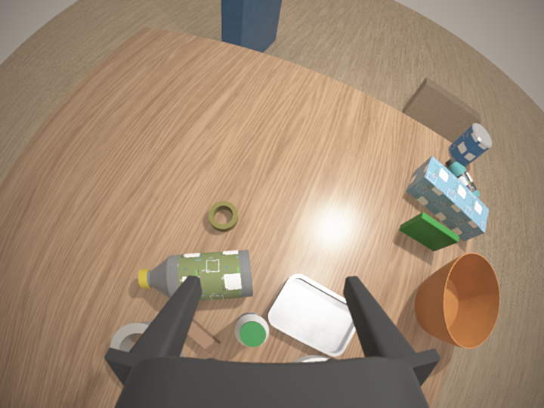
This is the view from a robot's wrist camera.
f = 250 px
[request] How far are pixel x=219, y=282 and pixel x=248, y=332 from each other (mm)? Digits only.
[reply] 84
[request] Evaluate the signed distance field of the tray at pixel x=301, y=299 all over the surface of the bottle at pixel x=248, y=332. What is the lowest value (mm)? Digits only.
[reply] 7
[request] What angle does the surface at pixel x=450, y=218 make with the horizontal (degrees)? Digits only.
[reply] 90
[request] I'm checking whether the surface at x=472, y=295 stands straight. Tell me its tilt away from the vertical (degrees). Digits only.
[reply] 14
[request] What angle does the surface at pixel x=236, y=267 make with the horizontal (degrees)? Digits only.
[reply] 8
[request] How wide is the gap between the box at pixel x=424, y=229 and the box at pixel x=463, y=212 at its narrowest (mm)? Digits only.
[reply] 65
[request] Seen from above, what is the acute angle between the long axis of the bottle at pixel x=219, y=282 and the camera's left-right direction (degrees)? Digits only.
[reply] 7
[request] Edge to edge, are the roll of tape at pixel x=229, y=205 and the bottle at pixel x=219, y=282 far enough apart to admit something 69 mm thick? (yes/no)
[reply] no
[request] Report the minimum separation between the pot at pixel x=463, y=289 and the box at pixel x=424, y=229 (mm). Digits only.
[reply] 29
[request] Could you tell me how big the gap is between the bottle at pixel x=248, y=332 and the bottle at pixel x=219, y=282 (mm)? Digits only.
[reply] 23
